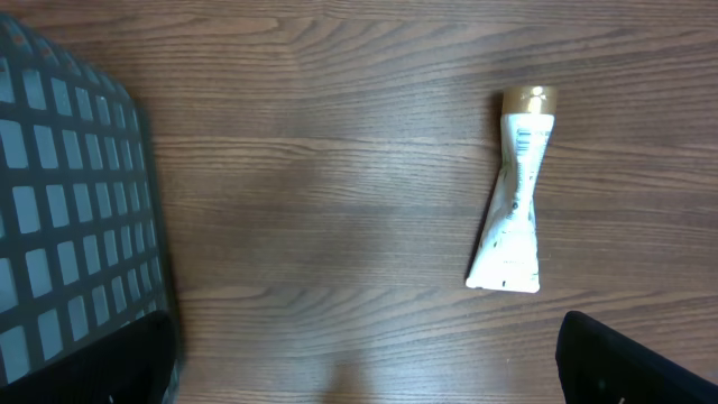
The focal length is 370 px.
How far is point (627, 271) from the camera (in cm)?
40.1
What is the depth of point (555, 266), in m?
0.400
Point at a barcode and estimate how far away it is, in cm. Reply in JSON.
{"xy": [522, 134], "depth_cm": 33.4}
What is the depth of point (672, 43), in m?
0.381
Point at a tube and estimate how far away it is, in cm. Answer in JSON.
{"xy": [505, 268], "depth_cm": 37.5}
